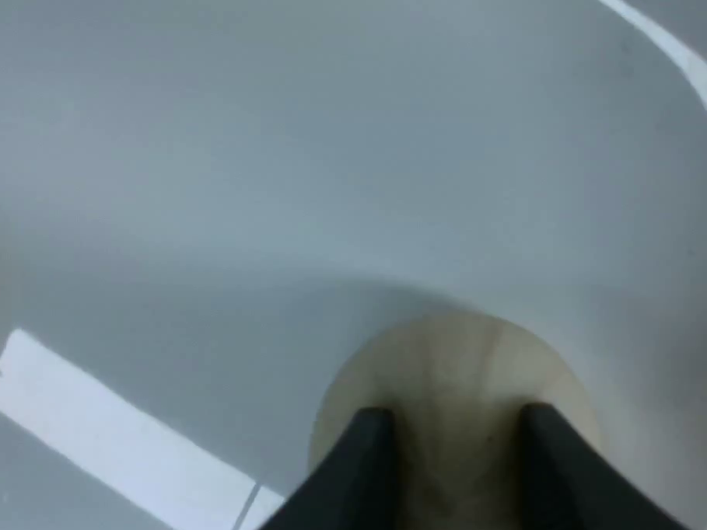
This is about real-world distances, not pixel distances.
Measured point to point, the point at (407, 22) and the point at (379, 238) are 0.046 m apart.
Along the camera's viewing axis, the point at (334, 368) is 0.160 m out.
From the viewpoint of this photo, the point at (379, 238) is 0.155 m away.
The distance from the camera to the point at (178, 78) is 0.169 m.
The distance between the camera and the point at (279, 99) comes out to 0.161 m.
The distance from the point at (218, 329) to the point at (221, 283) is 0.011 m.
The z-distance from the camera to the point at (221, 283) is 0.168 m.
